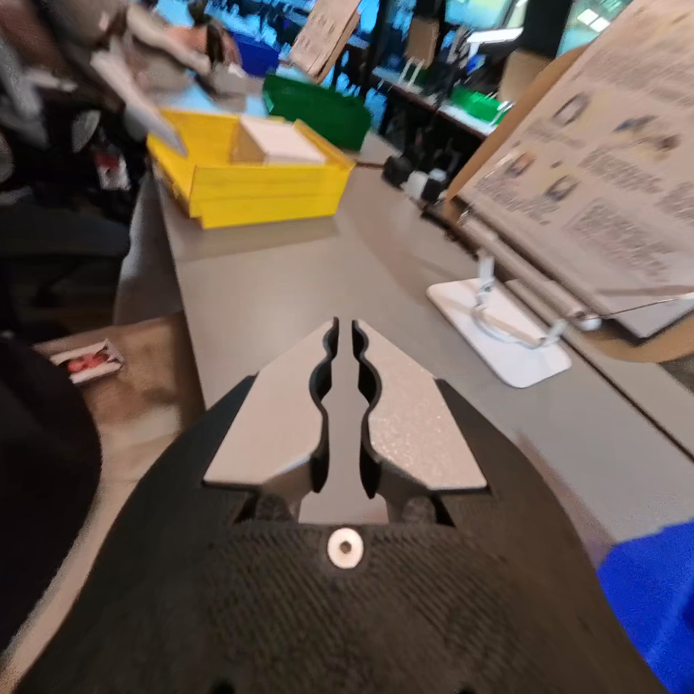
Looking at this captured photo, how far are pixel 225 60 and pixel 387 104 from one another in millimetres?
2520

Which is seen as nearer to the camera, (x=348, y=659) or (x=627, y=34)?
(x=348, y=659)

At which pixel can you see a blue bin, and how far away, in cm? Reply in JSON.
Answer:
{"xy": [653, 600], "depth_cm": 19.4}

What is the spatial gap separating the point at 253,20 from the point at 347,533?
244.74 inches

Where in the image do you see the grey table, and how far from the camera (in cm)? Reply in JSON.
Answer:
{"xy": [281, 285], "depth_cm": 43.3}

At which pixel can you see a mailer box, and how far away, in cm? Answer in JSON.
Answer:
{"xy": [281, 144], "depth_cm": 49.5}

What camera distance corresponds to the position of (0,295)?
14.24 inches

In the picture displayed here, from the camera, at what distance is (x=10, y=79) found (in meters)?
0.436

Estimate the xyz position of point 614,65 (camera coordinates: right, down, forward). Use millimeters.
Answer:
(292, -307, 317)

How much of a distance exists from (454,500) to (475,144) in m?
2.621

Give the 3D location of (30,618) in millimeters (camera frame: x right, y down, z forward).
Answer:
(-236, 203, 217)

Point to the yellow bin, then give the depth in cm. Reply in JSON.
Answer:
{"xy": [262, 195], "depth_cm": 48.0}

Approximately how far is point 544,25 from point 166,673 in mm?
2351

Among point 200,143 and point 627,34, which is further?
point 200,143

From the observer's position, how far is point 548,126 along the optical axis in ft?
1.152

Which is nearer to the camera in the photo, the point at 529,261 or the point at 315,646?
the point at 315,646

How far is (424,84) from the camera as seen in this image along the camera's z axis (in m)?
2.349

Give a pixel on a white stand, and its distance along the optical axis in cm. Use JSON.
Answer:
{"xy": [499, 338], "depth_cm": 47.2}

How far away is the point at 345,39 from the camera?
94.6 cm

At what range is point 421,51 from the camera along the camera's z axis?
219.7 cm

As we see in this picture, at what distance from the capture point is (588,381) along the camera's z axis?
46.6 centimetres

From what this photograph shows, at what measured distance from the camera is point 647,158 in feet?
0.950
